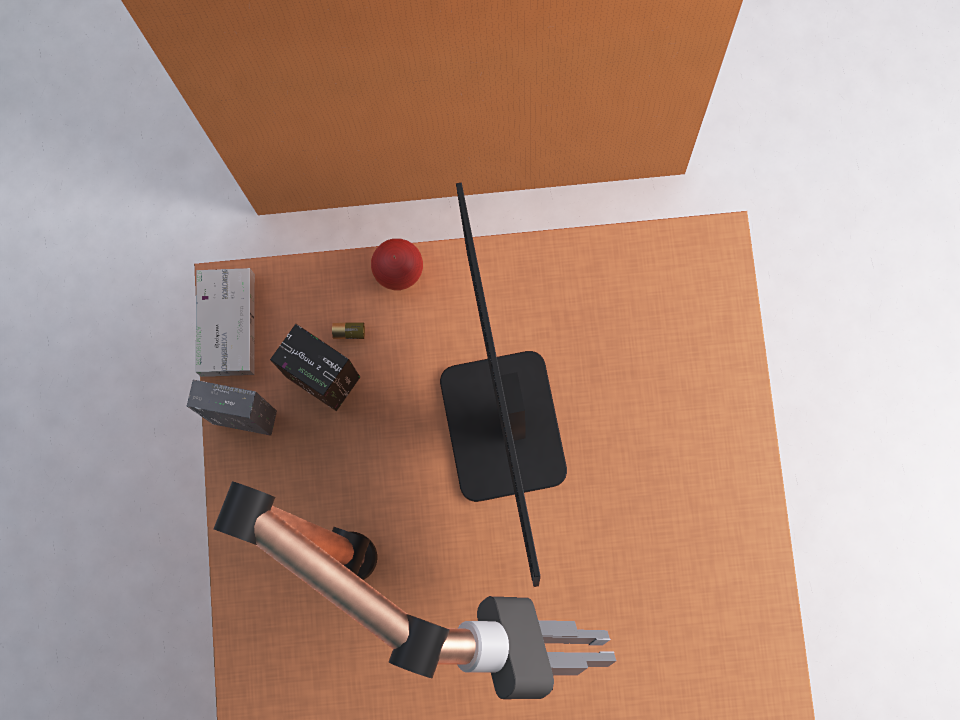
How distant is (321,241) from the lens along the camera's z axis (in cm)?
299.4

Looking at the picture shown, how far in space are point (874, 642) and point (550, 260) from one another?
112.6cm

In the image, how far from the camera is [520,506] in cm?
174.0

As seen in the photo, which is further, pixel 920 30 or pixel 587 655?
pixel 920 30

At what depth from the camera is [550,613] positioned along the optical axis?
2144mm

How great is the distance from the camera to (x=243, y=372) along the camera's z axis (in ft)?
7.255

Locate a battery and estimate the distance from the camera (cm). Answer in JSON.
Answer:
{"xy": [348, 330], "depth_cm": 221.6}

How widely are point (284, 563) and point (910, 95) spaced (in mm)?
1926

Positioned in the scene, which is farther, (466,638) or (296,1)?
(296,1)

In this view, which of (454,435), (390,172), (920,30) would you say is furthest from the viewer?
(920,30)

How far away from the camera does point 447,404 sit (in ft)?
7.229

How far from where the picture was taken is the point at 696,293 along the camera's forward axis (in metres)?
2.235

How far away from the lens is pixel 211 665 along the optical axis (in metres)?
2.825

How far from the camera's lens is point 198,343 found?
2207mm

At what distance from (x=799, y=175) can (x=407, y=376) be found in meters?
1.182

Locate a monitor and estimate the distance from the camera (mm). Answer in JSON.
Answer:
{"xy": [483, 420], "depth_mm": 2196}

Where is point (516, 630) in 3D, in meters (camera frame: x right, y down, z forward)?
(0.047, 0.350, 1.808)

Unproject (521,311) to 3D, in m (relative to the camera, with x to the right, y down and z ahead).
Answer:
(0.067, -0.078, 2.239)

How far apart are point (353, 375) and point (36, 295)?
112.4 centimetres
